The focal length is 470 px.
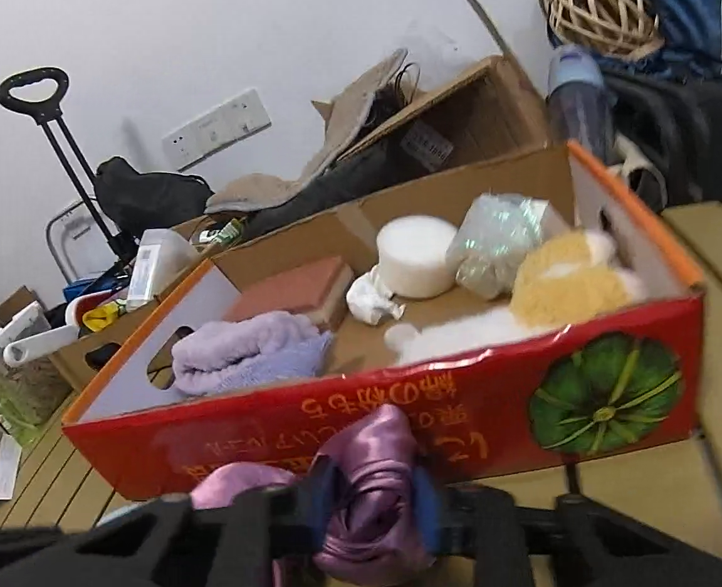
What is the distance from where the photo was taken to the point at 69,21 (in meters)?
0.817

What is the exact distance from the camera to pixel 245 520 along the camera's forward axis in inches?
3.06

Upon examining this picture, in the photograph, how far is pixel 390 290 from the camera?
329 millimetres

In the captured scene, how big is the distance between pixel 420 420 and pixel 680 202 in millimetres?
320

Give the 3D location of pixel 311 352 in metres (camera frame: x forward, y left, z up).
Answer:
(0.253, 0.027, -0.032)

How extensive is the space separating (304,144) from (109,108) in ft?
1.621

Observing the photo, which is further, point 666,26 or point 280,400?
point 666,26

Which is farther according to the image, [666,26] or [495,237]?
[666,26]

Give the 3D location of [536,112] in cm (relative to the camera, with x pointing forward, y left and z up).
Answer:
(46.5, -19.0, 20.6)

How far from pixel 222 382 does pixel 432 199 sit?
0.200 metres

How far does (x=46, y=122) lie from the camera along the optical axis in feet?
2.279

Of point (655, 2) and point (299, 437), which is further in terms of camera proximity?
point (655, 2)

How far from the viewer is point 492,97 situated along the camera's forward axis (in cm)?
46.5

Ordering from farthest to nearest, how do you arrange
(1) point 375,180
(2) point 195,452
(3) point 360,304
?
(1) point 375,180 → (3) point 360,304 → (2) point 195,452

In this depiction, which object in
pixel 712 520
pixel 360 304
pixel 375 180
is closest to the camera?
pixel 712 520

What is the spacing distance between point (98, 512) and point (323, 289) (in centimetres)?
23.0

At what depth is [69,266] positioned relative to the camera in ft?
3.795

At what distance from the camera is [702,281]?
11.8cm

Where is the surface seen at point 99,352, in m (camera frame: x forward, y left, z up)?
(0.427, 0.271, -0.053)

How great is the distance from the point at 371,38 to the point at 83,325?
693 mm

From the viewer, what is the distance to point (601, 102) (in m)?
0.419

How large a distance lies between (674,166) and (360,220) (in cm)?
26.2

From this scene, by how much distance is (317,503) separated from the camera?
0.310 ft
